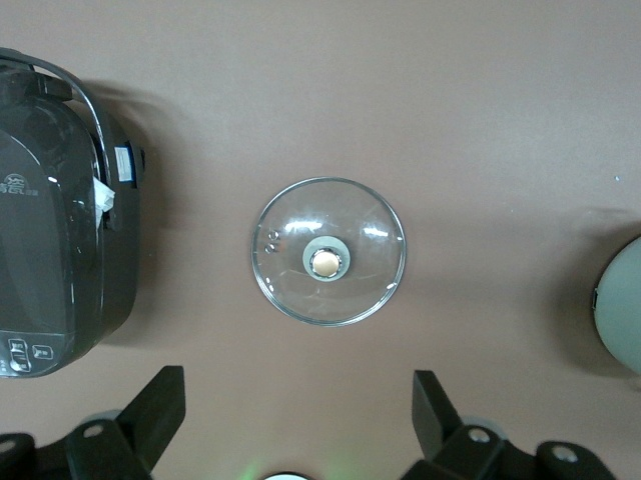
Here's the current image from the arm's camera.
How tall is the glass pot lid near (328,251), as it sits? It stands 2.1in high.
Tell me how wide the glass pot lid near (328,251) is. Best guess: 9.6in.
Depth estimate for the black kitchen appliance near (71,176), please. 16.9in.
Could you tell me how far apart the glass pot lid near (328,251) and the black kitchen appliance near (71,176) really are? Somewhere around 13.0in.
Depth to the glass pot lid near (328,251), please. 22.3in, roughly.
